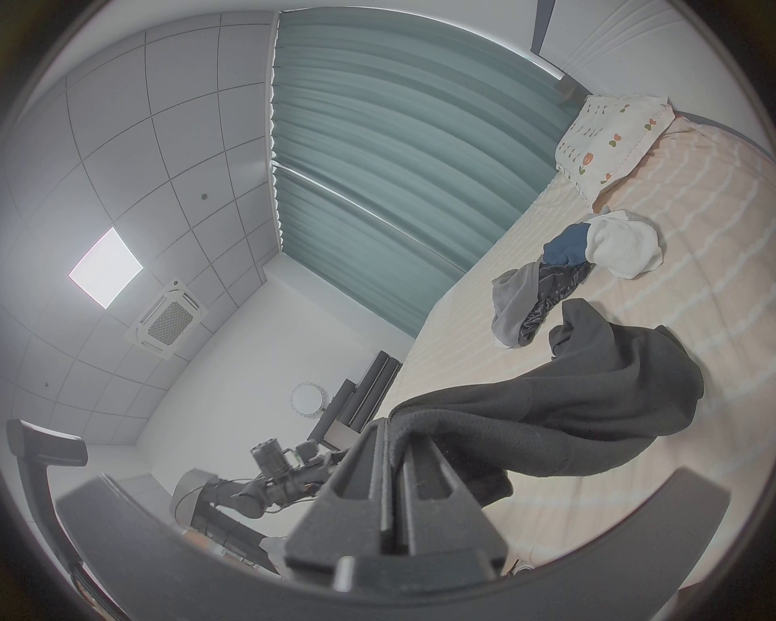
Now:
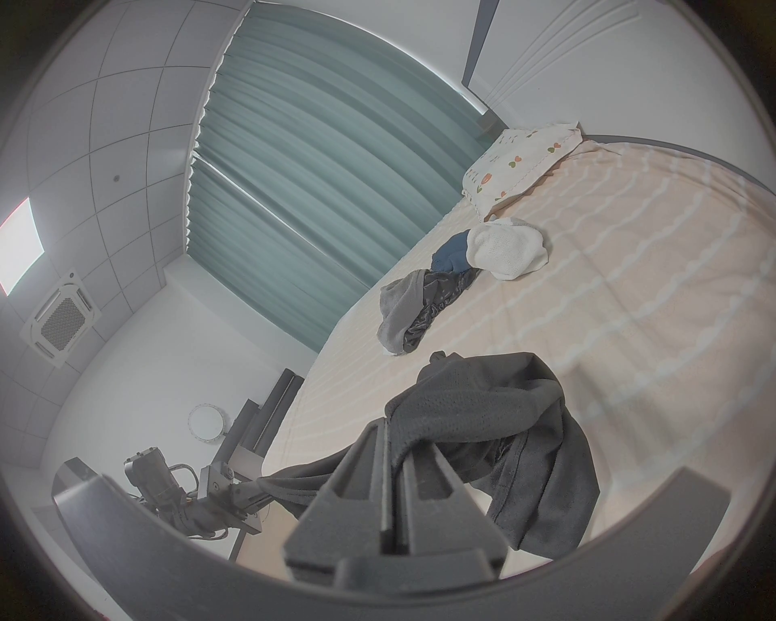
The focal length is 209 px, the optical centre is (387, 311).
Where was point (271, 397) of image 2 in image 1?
[367, 377]
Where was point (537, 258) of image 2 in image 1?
[653, 258]
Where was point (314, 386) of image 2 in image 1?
[415, 371]
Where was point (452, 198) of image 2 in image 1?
[546, 173]
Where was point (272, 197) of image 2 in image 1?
[358, 192]
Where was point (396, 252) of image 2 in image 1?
[490, 235]
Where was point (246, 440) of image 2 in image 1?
[343, 416]
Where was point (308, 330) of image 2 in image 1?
[404, 314]
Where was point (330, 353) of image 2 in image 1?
[429, 339]
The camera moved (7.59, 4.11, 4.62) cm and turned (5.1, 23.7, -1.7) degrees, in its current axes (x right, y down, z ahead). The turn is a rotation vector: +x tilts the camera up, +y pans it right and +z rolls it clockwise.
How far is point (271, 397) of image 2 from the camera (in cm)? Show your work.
Same point in image 1: (367, 377)
Lens distortion: too large to triangulate
Estimated depth ≈ 242.9 cm
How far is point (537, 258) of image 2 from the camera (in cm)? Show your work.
Same point in image 1: (653, 258)
Lens distortion: too large to triangulate
Estimated depth ≈ 32.7 cm
